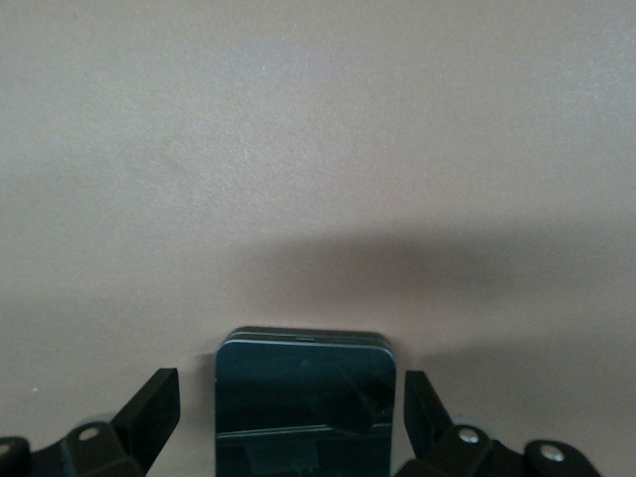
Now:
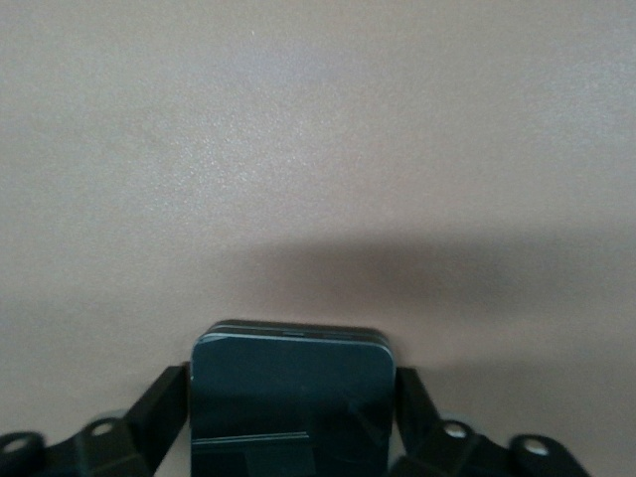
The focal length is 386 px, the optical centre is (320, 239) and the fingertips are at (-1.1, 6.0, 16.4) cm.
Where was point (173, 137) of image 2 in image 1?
[193, 163]
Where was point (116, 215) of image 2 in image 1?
[142, 234]
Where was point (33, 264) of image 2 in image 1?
[68, 279]
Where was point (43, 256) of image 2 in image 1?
[76, 272]
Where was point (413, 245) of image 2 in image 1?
[413, 244]
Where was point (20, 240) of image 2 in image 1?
[55, 258]
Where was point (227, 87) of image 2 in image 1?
[241, 118]
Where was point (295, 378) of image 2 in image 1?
[307, 374]
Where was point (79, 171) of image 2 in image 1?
[107, 194]
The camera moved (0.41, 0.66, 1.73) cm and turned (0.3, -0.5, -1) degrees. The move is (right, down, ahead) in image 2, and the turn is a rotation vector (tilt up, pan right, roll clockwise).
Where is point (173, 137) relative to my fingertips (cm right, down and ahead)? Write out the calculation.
Match in image 1: (193, 163)
Lens distortion: small
Corrected for the turn = (193, 163) rotated by (-0.3, 0.5, 1) degrees = (198, 163)
Shift in y = 163 - 137 = 26 px
Pixels from centre = 163 - 239 = -76 px
Depth = (focal length · move down - pixels from centre · move ahead) / shift = (386 · 0.66 - (-76) · 1.73) / 26 = (254.76 - (-131.48)) / 26 = 386.24 / 26 = 14.9 cm
Right of the camera = (x - centre x) · depth / focal length = (173 - 320) · 14.9 / 386 = -5.7 cm
Down from the camera = (y - centre y) · depth / focal length = (137 - 239) · 14.9 / 386 = -3.9 cm
Offset = (right, down, depth) - fingertips = (-5.7, -3.9, 14.9) - (-1.1, 6.0, 16.4) = (-4.6, -9.9, -1.5) cm
Would closing now pinch that exact spot? no
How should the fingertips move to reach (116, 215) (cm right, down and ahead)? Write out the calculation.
Match in image 1: (142, 234)
Lens distortion: small
Corrected for the turn = (142, 234) rotated by (-0.3, 0.5, 1) degrees = (146, 233)
Shift in x = 146 - 116 = 30 px
Pixels from centre = 146 - 320 = -174 px
Depth = (focal length · move right - pixels from centre · move ahead) / shift = (386 · 0.41 - (-174) · 1.73) / 30 = (158.26 - (-301.02)) / 30 = 459.28 / 30 = 15.3 cm
Right of the camera = (x - centre x) · depth / focal length = (116 - 320) · 15.3 / 386 = -8.1 cm
Down from the camera = (y - centre y) · depth / focal length = (215 - 239) · 15.3 / 386 = -1.0 cm
Offset = (right, down, depth) - fingertips = (-8.1, -1.0, 15.3) - (-1.1, 6.0, 16.4) = (-7.0, -7.0, -1.1) cm
Would closing now pinch that exact spot? no
